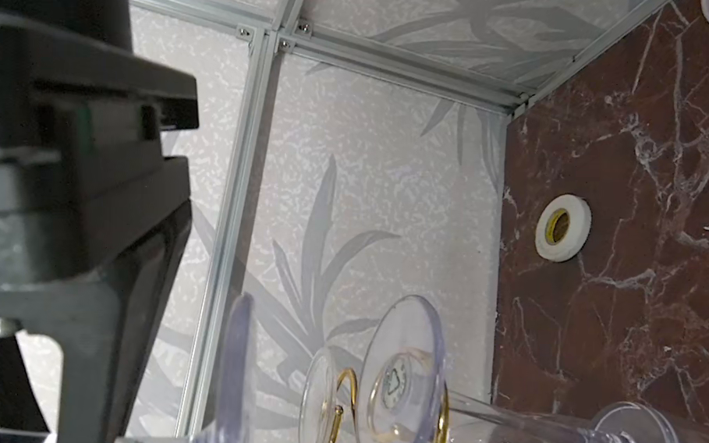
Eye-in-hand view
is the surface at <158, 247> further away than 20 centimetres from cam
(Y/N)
N
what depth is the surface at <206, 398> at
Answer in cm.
59.8 centimetres
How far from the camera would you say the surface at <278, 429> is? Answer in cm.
66.0 centimetres
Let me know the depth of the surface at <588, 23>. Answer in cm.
80.7 centimetres
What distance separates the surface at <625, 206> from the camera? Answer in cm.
63.0 centimetres
